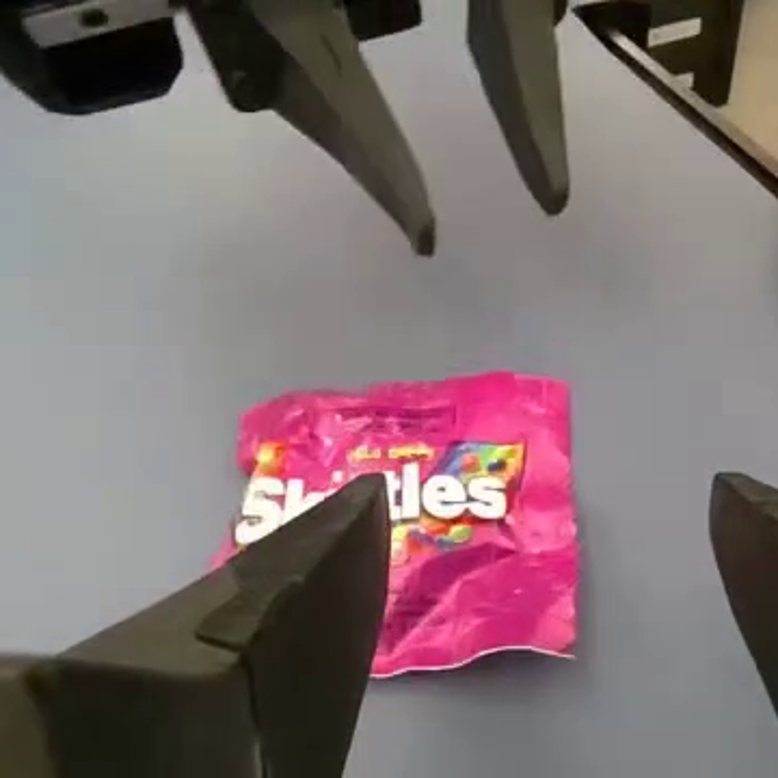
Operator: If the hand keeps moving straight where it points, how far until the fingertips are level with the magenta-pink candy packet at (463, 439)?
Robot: The magenta-pink candy packet lies ahead of the gripper tips, along the gripper axis, by 5 cm.
